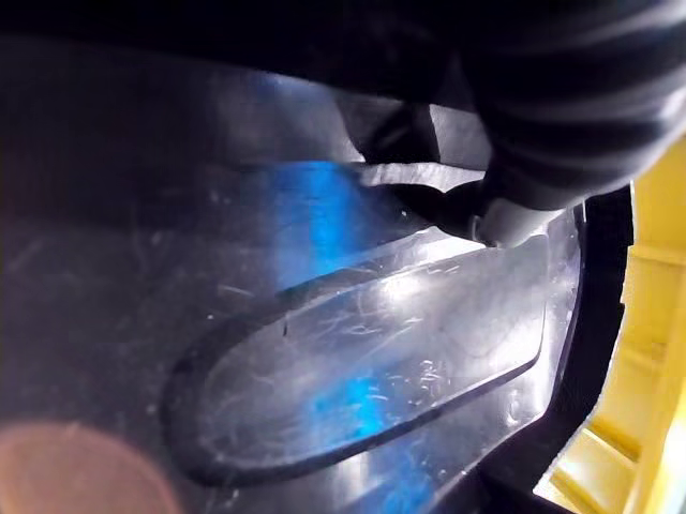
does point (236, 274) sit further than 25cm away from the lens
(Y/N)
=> N
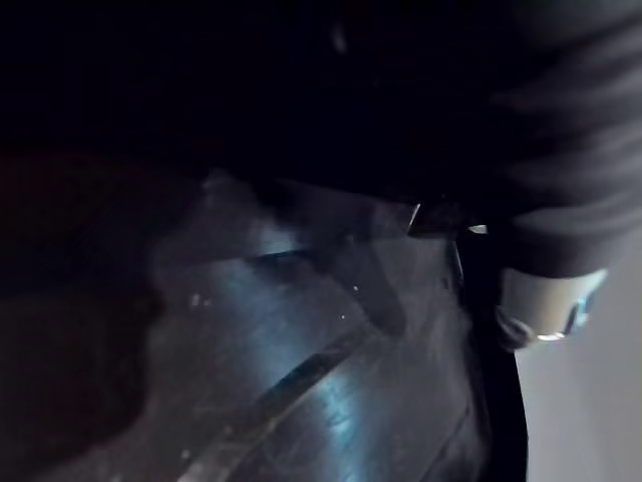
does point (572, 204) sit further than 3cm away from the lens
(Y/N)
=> Y
